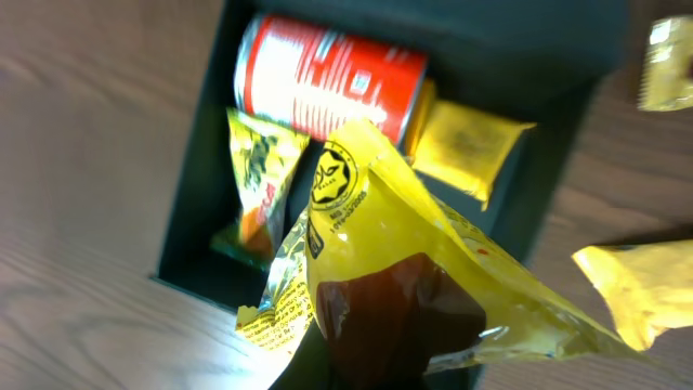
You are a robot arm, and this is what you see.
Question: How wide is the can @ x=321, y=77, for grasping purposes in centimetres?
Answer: About 6.1 centimetres.

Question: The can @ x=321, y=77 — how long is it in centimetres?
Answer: About 10.1 centimetres.

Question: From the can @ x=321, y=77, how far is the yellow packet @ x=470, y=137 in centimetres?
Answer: About 9.9 centimetres.

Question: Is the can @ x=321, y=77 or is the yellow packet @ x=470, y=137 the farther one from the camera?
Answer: The yellow packet.

